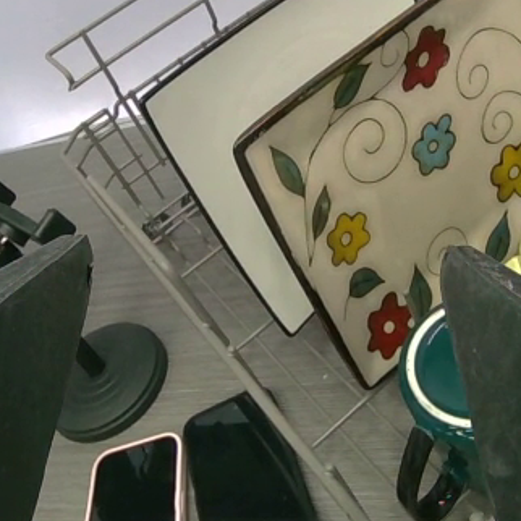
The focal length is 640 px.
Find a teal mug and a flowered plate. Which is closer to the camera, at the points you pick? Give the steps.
Teal mug: at (427, 369), depth ≈ 32.1 cm
Flowered plate: at (406, 154), depth ≈ 37.6 cm
Comparison: 32.1 < 37.6
Closer to the camera: teal mug
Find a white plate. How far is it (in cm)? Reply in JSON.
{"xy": [198, 114], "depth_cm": 39.7}
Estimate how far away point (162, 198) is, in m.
0.721
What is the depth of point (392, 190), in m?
0.379
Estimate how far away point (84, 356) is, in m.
0.526
